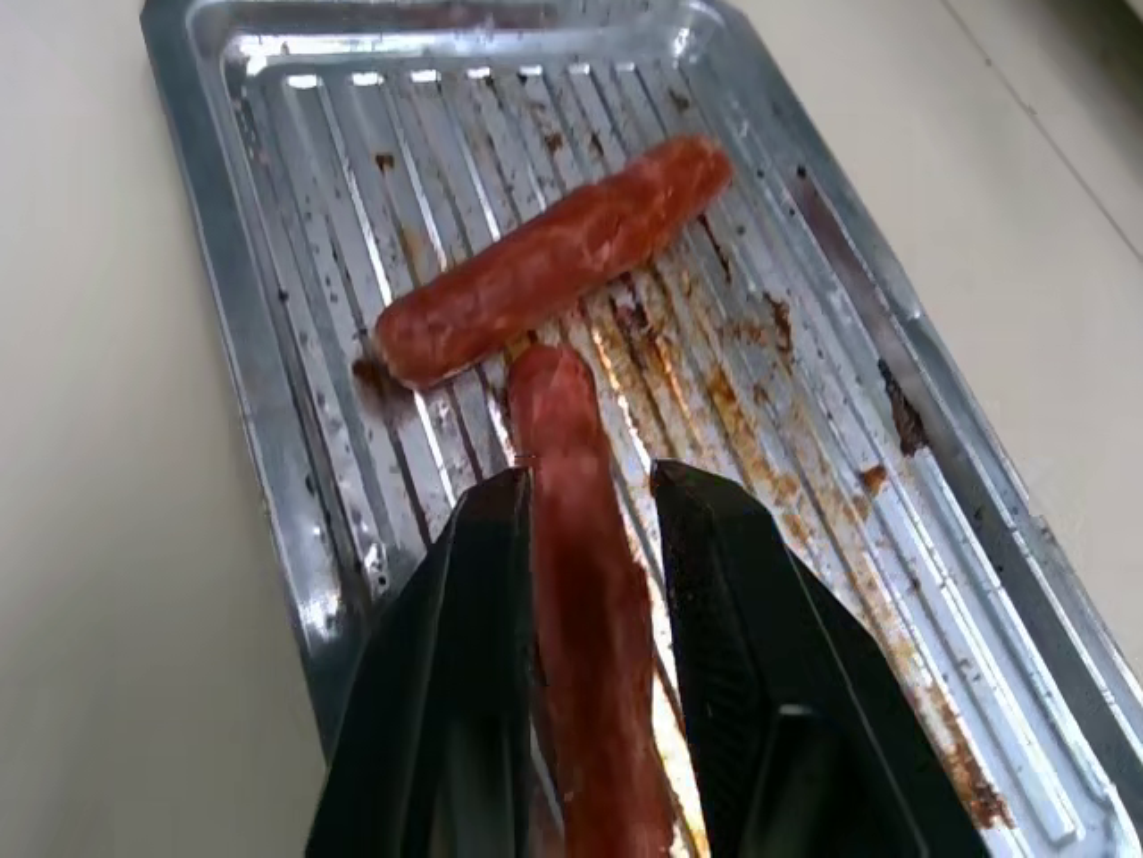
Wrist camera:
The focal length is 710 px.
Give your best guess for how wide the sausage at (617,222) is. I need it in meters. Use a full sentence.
The real-world width of the sausage at (617,222) is close to 0.017 m.
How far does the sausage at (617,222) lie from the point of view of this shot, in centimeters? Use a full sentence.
The sausage at (617,222) appears at a camera distance of 13.8 cm.
